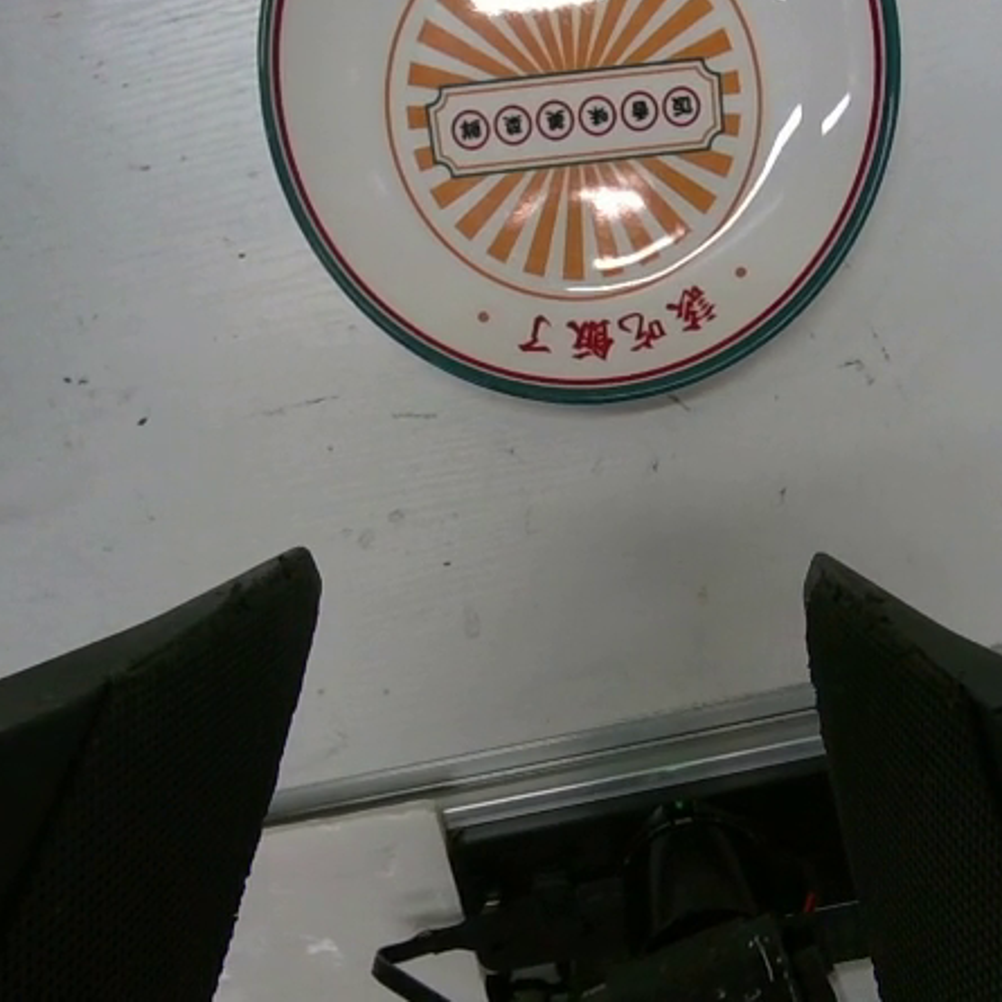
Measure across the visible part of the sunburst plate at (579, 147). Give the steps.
Actual size ≈ 19.5 cm
Edges: (275, 162), (883, 162)
Apparent size = 883 - 275 = 608 px
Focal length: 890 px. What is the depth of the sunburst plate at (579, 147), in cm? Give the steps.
Distance from the camera = focal length * actual size / apparent size = 890 * 19.5 / 608 = 28.5 cm
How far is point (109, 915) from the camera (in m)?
0.086
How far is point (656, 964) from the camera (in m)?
0.270
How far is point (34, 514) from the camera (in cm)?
33.0
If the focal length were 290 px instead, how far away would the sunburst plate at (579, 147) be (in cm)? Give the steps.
Distance from the camera = focal length * actual size / apparent size = 290 * 19.5 / 608 = 9.3 cm
